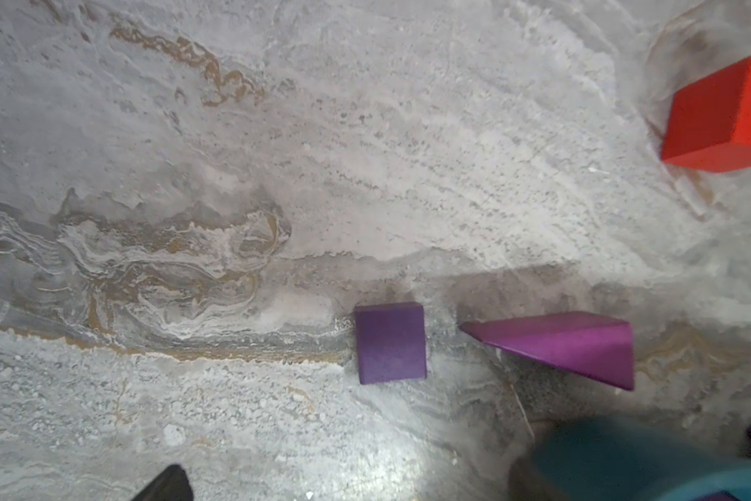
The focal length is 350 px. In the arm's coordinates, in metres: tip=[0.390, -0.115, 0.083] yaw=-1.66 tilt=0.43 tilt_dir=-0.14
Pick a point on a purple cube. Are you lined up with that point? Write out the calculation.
Purple cube: at (391, 342)
Where the gripper would land: (345, 391)
Offset right in the picture ≈ 0.019 m
Offset up in the picture ≈ 0.024 m
Picture right, in the arm's axes = (cos(yaw), sin(yaw)) = (cos(-1.66), sin(-1.66)) = (-0.089, -0.996)
Picture up, in the arm's axes = (-sin(yaw), cos(yaw)) = (0.996, -0.089)
Move = offset right × picture right + offset up × picture up = 0.019 × (-0.089, -0.996) + 0.024 × (0.996, -0.089) = (0.022, -0.021) m
New position = tip + move = (0.390, -0.115) + (0.022, -0.021) = (0.412, -0.136) m
Length of the move = √(0.022² + (-0.021)²) = 0.030 m
Lined up (within 0.02 m)? 0.030 ≥ 0.02, so no
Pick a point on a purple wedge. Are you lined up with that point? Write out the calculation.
Purple wedge: at (568, 344)
Where the gripper would land: (345, 391)
Offset right in the picture ≈ 0.084 m
Offset up in the picture ≈ 0.026 m
Picture right, in the arm's axes = (cos(yaw), sin(yaw)) = (cos(-1.66), sin(-1.66)) = (-0.089, -0.996)
Picture up, in the arm's axes = (-sin(yaw), cos(yaw)) = (0.996, -0.089)
Move = offset right × picture right + offset up × picture up = 0.084 × (-0.089, -0.996) + 0.026 × (0.996, -0.089) = (0.018, -0.086) m
New position = tip + move = (0.390, -0.115) + (0.018, -0.086) = (0.408, -0.201) m
Length of the move = √(0.018² + (-0.086)²) = 0.088 m
Lined up (within 0.02 m)? 0.088 ≥ 0.02, so no
